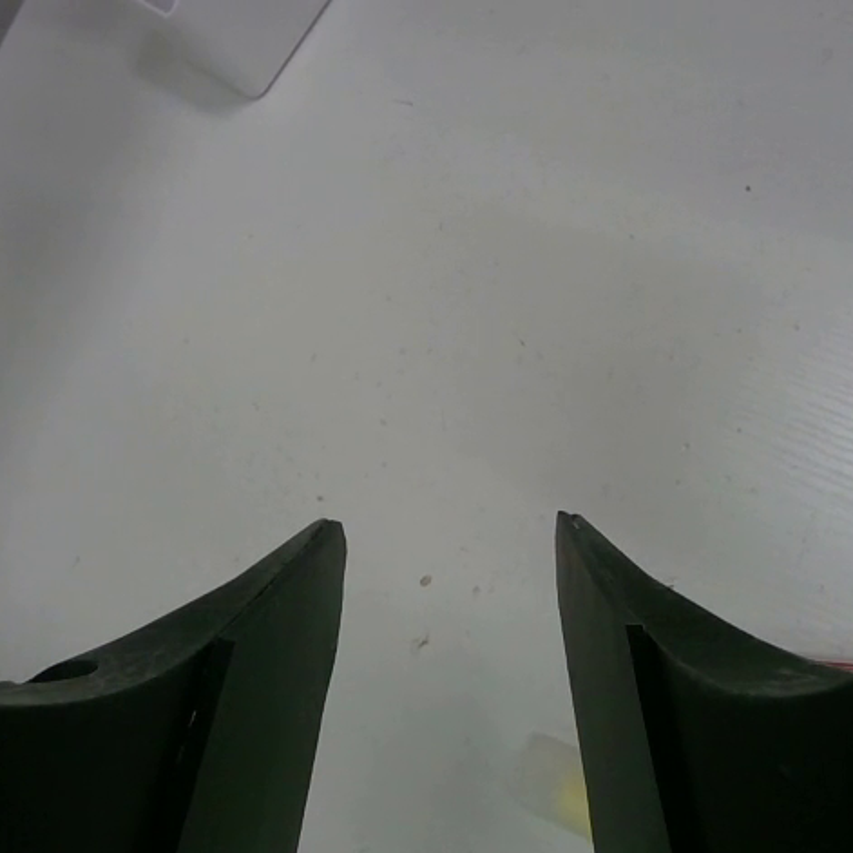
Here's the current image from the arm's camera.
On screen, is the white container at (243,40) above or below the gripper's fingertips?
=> Above
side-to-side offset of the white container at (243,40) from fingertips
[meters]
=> Left: 0.122 m
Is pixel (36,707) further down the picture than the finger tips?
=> Yep
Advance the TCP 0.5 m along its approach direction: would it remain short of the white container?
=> Nope
